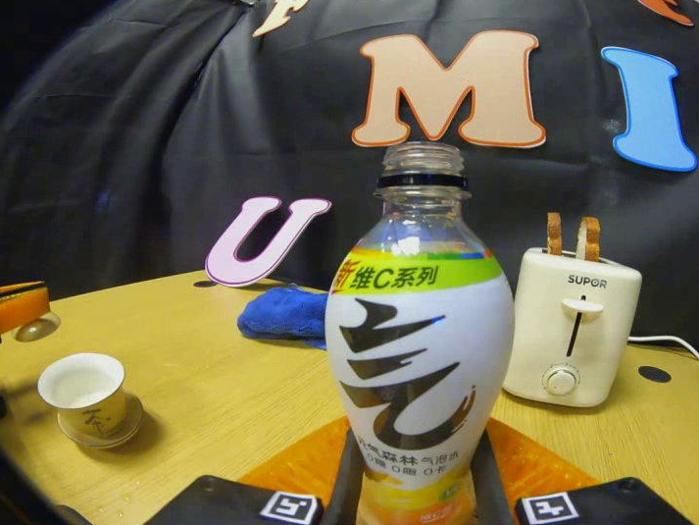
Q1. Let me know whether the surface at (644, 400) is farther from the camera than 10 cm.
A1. Yes

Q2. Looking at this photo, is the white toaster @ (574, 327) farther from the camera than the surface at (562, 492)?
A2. Yes

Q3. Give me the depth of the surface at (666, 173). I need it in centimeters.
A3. 29.3 cm

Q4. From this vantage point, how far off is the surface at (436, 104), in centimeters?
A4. 53.7 cm

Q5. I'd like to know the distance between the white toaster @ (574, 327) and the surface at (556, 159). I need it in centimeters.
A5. 37.7 cm

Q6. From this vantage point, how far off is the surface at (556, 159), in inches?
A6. 16.9 in

